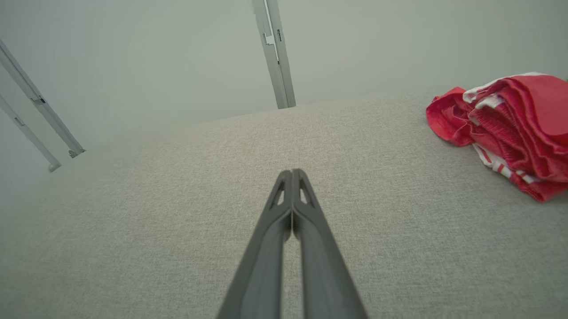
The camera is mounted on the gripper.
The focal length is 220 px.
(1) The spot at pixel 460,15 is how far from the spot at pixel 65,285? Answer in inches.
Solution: I get 40.9 inches.
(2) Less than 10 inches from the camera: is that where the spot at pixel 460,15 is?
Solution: no
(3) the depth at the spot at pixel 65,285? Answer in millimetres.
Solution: About 230 millimetres.
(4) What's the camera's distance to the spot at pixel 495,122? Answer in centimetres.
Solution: The spot at pixel 495,122 sits about 22.0 centimetres away.
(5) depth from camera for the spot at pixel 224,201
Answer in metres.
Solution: Roughly 0.269 metres from the viewpoint.
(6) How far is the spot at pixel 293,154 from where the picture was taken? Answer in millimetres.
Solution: Approximately 316 millimetres.
